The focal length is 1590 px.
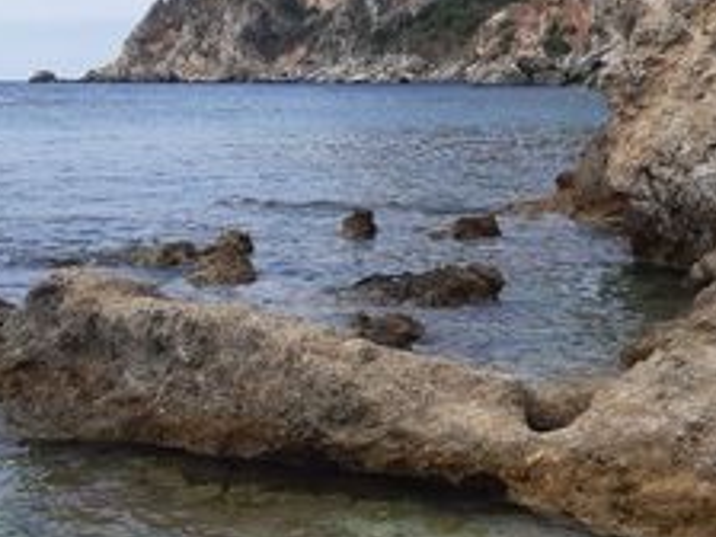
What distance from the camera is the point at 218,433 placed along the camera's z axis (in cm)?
1371

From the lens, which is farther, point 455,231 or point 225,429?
point 455,231

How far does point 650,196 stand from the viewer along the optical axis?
25.0 meters

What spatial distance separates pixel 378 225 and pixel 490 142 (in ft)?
105

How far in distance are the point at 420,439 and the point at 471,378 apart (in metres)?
0.82

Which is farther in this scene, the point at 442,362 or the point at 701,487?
the point at 442,362

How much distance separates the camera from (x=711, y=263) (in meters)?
20.4

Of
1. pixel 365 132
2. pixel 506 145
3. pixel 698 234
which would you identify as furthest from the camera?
pixel 365 132

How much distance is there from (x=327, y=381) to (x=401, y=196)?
3023 centimetres

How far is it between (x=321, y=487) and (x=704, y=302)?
6.68m

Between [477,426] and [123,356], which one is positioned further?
[123,356]

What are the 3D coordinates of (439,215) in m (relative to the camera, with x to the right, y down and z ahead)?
(1.93, -1.25, 37.79)

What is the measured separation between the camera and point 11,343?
1608 centimetres

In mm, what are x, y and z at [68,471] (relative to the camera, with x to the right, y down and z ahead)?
(-2510, 1760, 13788)

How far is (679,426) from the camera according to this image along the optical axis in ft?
38.0

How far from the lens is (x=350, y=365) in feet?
44.0

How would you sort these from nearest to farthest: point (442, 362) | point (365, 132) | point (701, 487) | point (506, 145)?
1. point (701, 487)
2. point (442, 362)
3. point (506, 145)
4. point (365, 132)

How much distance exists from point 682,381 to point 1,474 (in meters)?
5.87

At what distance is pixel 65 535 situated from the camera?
1213cm

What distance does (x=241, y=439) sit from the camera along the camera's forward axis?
44.5 ft

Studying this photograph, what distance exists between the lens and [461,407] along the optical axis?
12837 millimetres

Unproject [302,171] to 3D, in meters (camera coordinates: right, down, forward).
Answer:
(-1.93, -3.36, 54.71)

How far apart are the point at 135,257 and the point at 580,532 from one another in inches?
752
